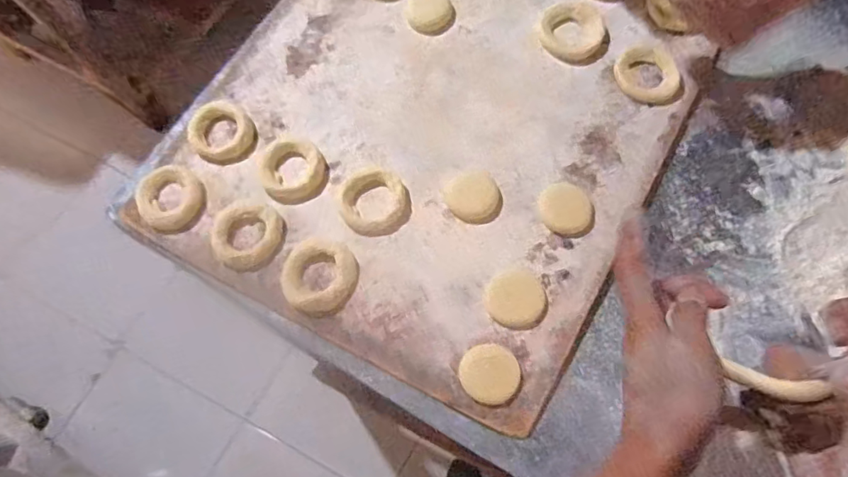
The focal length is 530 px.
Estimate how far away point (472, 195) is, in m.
0.488
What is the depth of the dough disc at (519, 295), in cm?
46.2
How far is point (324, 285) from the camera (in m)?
0.462
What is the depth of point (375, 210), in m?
0.479
